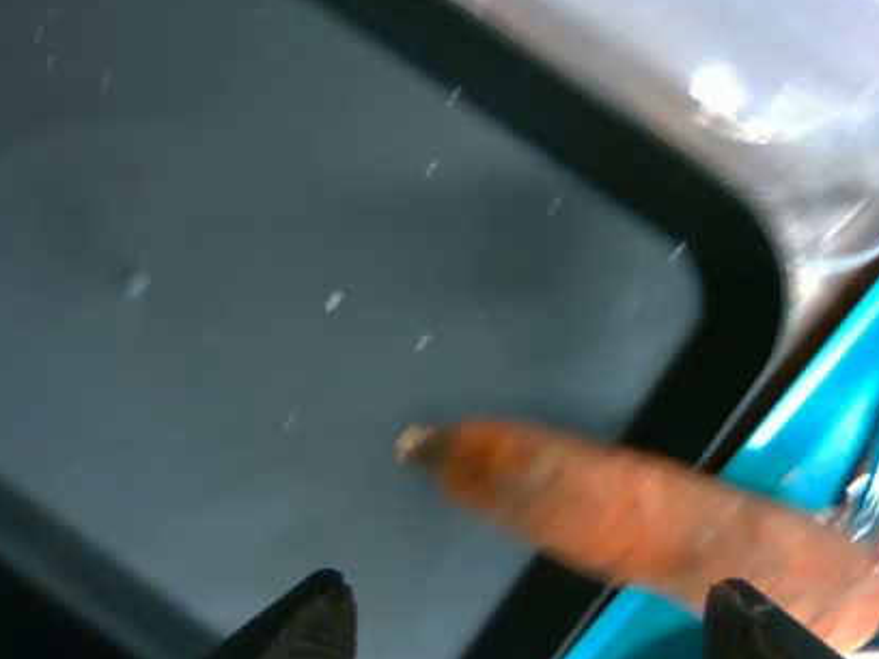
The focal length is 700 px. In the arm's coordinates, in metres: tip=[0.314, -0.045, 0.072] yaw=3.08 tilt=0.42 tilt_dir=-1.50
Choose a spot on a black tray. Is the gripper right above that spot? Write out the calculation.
Black tray: pixel (145, 149)
Where the gripper would land: (543, 508)
Gap right in the image ≈ -0.104 m
Gap up in the image ≈ 0.084 m
Image right, in the arm's axes = (cos(yaw), sin(yaw)) = (cos(3.08), sin(3.08)) = (-0.998, 0.062)
Image up, in the arm's axes = (-sin(yaw), cos(yaw)) = (-0.062, -0.998)
Move = gap right × image right + gap up × image up = -0.104 × (-0.998, 0.062) + 0.084 × (-0.062, -0.998) = (0.099, -0.090) m
Target = tip + move = (0.314, -0.045) + (0.099, -0.090) = (0.413, -0.135) m
Distance to move = √(0.099² + (-0.090)²) = 0.134 m
Lined up (within 0.02 m)? 0.134 ≥ 0.02, so no
